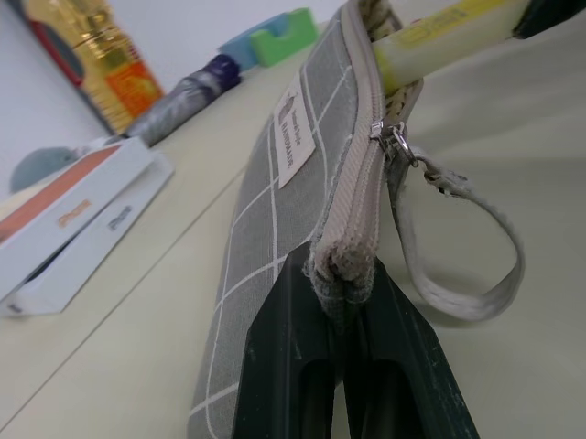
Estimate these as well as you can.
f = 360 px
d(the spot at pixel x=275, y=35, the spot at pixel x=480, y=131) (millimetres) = 484
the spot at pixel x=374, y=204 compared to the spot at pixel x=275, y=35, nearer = spot at pixel x=374, y=204
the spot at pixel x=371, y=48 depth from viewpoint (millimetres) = 119
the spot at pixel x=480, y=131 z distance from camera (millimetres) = 183
